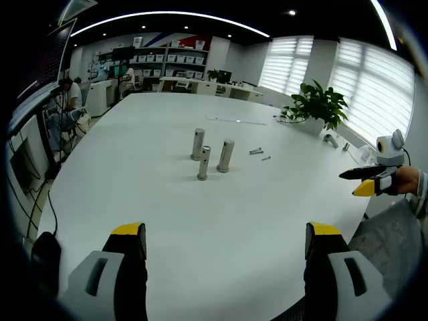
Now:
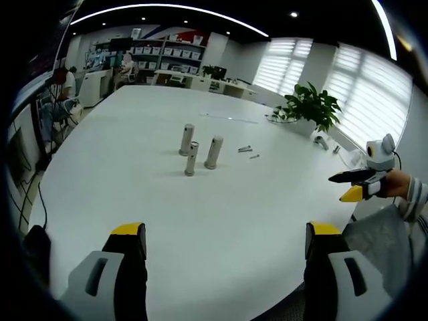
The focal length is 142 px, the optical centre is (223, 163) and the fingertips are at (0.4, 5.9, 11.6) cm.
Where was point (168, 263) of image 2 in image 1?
[176, 266]
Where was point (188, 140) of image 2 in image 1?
[200, 144]
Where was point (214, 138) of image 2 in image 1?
[225, 141]
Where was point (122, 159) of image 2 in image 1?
[132, 165]
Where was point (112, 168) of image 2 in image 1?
[123, 174]
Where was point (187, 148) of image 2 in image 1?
[199, 152]
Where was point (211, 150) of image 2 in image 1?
[223, 153]
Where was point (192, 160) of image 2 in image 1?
[205, 165]
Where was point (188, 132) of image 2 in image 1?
[199, 137]
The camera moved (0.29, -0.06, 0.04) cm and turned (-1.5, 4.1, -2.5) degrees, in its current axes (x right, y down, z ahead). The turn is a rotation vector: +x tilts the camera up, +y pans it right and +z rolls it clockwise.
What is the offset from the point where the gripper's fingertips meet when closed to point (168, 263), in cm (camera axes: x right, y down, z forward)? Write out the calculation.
Same point in image 1: (176, 266)
Lens distortion: too large to triangulate
Depth ≈ 12.3 cm
Right of the camera ≈ -6.2 cm
Down from the camera ≈ 11.5 cm
From the fingertips = (right, down, depth) - fingertips = (-6.2, 11.5, 12.3) - (0.4, 5.9, 11.6) = (-6.6, 5.6, 0.7) cm
Between the fingers? no
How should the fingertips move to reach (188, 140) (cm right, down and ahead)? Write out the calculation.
Same point in image 1: (200, 144)
Lens distortion: small
Corrected for the turn = (200, 144) rotated by (1.5, -4.1, 2.5) degrees = (190, 139)
Shift in x = 190 - 188 = 2 px, too small to triangulate
Depth ≈ 27.6 cm
Right of the camera ≈ -6.9 cm
Down from the camera ≈ -4.7 cm
From the fingertips = (right, down, depth) - fingertips = (-6.9, -4.7, 27.6) - (0.4, 5.9, 11.6) = (-7.3, -10.6, 16.0) cm
Between the fingers? no
